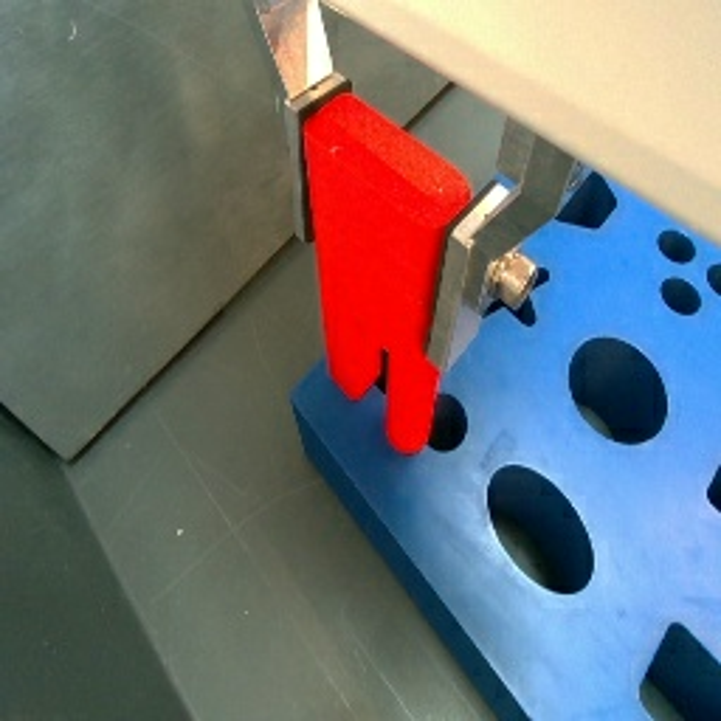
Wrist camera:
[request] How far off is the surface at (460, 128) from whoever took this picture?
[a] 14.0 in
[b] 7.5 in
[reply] [a] 14.0 in
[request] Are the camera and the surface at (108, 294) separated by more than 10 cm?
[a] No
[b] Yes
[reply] [b] Yes
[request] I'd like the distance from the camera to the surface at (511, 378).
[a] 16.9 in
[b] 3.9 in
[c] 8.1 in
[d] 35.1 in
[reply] [c] 8.1 in
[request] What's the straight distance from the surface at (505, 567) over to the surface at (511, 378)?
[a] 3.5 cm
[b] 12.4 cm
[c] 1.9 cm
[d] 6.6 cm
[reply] [d] 6.6 cm
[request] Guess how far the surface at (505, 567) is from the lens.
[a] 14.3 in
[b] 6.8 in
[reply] [b] 6.8 in
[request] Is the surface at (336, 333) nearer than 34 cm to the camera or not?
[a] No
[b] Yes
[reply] [b] Yes
